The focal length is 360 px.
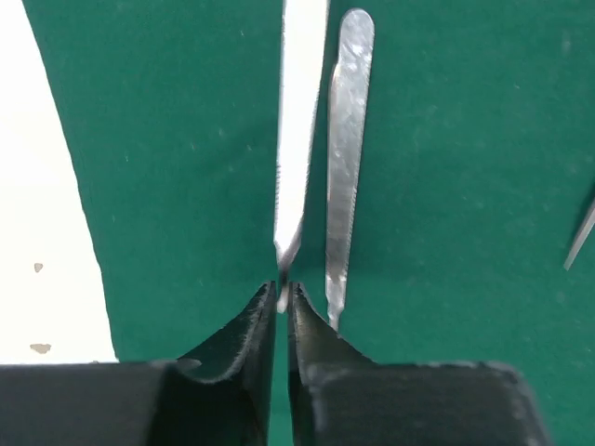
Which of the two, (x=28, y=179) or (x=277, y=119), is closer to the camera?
(x=277, y=119)

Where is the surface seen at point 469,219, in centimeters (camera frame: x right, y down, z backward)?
(6.5, -0.2, -14.1)

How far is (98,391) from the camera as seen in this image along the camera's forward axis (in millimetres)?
32

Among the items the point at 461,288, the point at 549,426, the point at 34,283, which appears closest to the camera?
the point at 461,288

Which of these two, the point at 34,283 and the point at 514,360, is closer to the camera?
the point at 514,360

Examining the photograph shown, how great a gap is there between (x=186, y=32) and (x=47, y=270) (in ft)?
0.506

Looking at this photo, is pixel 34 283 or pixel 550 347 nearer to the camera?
pixel 550 347

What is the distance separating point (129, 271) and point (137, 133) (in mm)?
74

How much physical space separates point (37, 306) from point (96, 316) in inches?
1.59

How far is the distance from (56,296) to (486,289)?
228 mm

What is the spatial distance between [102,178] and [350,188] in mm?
114

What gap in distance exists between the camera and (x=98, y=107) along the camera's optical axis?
15.2cm

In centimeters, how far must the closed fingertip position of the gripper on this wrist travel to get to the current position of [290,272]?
1.8

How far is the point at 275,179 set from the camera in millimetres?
150

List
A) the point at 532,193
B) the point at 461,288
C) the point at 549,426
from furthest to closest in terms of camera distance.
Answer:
1. the point at 549,426
2. the point at 461,288
3. the point at 532,193

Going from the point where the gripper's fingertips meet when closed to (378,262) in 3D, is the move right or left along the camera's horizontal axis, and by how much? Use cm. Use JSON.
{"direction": "right", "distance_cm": 4.1}

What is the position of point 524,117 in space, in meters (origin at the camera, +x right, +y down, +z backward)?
(0.076, -0.037, -0.123)

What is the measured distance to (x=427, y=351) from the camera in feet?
0.560

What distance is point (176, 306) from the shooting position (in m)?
0.190

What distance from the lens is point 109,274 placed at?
19.1 centimetres

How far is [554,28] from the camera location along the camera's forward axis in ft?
0.366

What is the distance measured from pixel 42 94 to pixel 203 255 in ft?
0.322

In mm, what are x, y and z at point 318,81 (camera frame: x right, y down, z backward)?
(5, -51, -126)

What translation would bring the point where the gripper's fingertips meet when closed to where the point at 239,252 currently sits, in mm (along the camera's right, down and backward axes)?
(-22, -12, -20)

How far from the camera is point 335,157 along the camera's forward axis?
5.53 inches

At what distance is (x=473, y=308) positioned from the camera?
15.7 cm

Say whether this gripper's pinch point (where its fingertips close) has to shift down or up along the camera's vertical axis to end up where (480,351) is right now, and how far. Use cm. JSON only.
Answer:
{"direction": "down", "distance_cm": 3.3}
